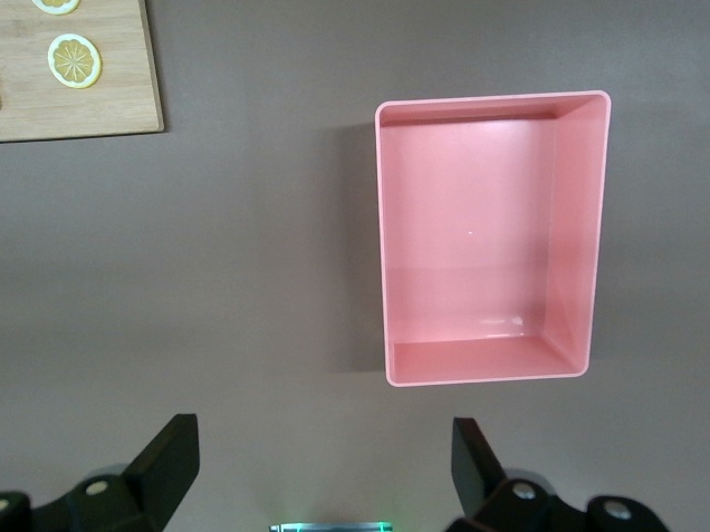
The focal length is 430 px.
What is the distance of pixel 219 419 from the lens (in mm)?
641

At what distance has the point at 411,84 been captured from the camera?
1.731 ft

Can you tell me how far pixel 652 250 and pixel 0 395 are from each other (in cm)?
94.8

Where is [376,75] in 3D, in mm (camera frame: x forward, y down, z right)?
(525, -233, 26)

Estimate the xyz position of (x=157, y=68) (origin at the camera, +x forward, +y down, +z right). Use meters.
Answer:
(0.524, -0.240, -0.240)

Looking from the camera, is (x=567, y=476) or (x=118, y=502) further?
(x=567, y=476)

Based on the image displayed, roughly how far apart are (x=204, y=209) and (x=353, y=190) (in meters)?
0.20

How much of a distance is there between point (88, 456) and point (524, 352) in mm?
663

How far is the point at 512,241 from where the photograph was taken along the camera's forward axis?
0.57 metres

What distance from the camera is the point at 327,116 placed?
53.7cm

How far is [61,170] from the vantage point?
21.77 inches

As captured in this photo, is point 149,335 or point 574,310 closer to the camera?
point 574,310

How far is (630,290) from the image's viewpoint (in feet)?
1.94

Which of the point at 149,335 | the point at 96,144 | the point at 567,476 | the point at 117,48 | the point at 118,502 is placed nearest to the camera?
the point at 118,502

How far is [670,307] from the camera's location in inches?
23.46

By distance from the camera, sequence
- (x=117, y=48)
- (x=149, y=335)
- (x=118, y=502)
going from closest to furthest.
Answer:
(x=118, y=502)
(x=117, y=48)
(x=149, y=335)

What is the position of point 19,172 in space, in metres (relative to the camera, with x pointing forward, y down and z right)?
(0.554, -0.121, -0.432)

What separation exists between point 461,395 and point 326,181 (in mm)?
364

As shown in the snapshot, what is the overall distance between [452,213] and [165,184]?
0.37m

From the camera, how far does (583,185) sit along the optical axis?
0.49 m

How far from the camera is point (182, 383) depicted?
62.7 centimetres

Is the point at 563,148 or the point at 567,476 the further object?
the point at 567,476

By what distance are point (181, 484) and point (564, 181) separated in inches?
21.09
